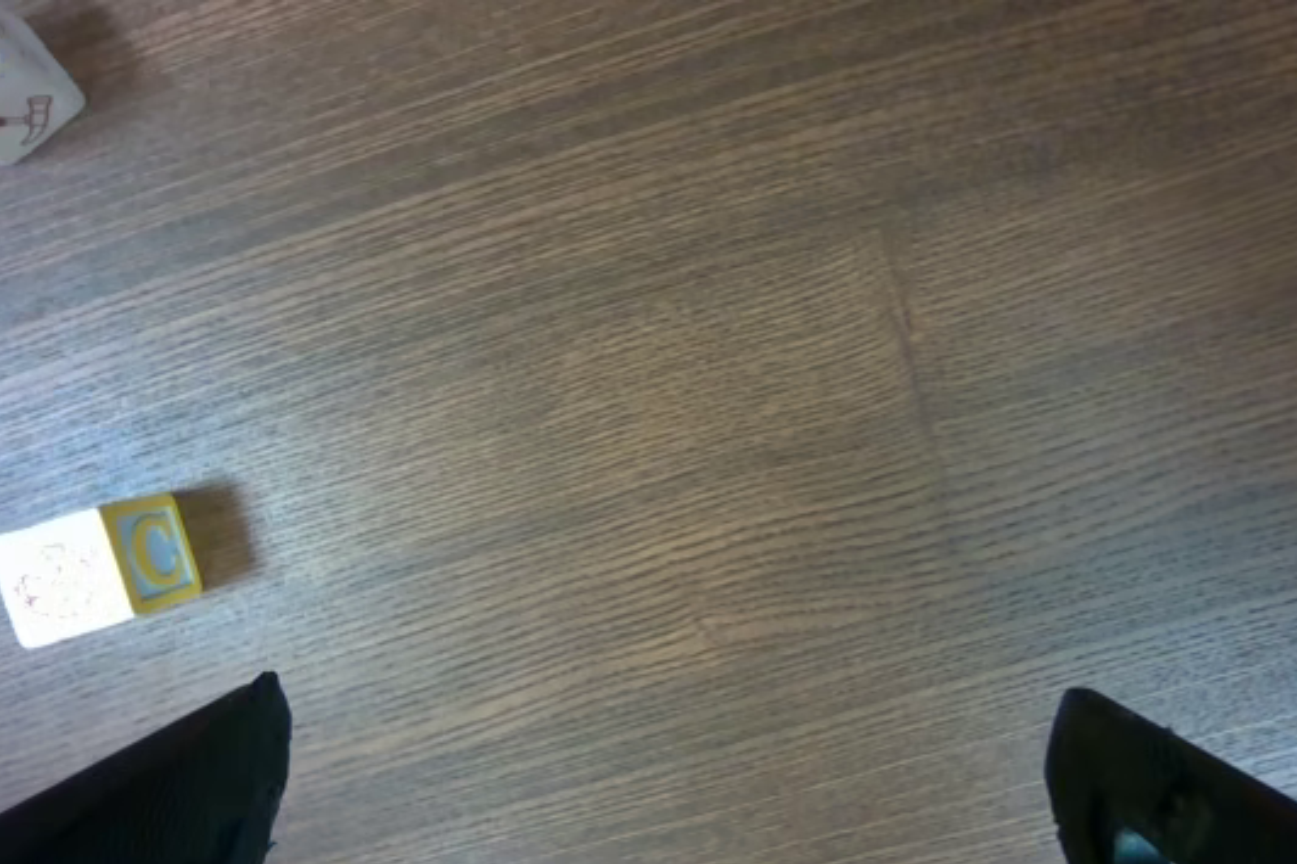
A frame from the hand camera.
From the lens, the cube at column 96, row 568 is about 19 centimeters away.
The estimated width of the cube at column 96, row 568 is 3 centimeters.
